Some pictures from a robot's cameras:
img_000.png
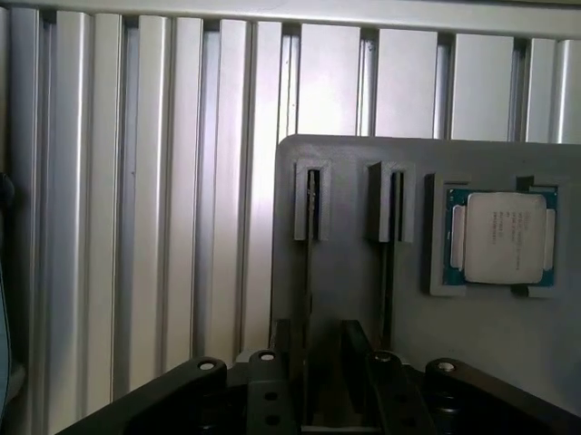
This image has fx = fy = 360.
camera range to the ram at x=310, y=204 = 15.1 centimeters
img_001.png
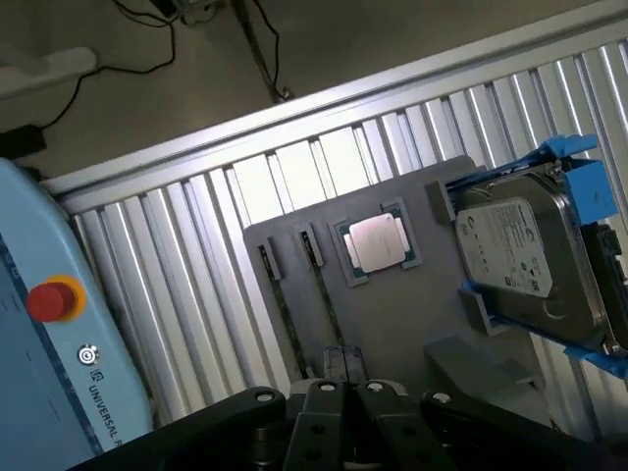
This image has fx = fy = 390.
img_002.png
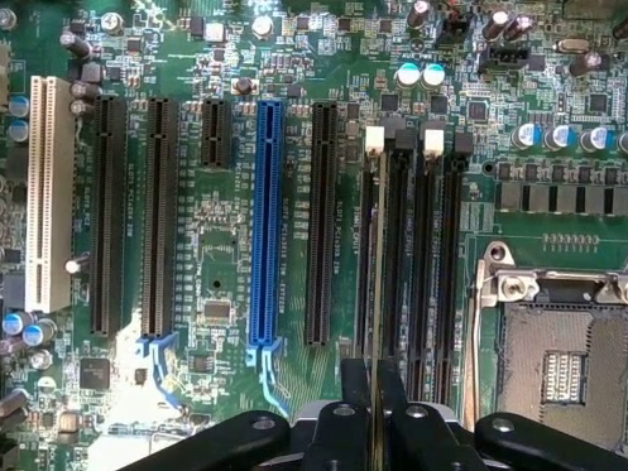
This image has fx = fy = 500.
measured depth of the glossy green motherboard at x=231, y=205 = 19.4 centimeters
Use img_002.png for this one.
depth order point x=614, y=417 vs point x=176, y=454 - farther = Point x=614, y=417
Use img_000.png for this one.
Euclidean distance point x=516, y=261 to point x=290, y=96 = 13.5 centimeters
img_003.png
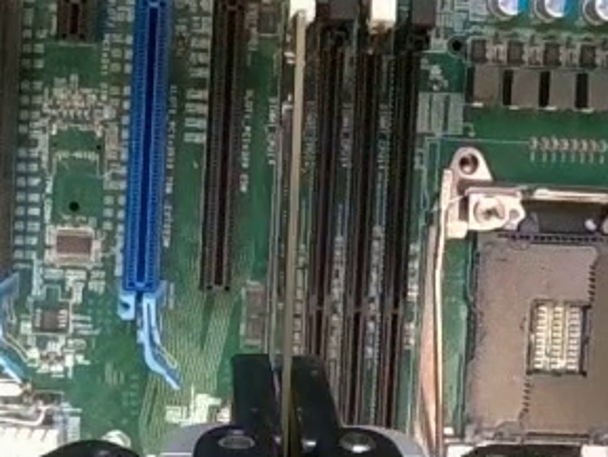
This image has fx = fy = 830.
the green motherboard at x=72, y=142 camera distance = 22.1 centimeters
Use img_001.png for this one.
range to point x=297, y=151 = 34.0 centimeters
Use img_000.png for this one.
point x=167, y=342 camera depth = 18.4 centimeters
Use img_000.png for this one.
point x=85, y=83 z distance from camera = 17.9 centimeters
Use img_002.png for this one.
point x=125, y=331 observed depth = 19.8 centimeters
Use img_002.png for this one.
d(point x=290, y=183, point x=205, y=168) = 3.4 centimeters
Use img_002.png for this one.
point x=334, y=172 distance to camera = 18.4 centimeters
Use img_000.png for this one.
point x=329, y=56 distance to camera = 18.1 centimeters
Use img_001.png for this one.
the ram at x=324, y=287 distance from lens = 33.1 centimeters
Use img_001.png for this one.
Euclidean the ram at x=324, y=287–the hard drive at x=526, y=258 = 15.9 centimeters
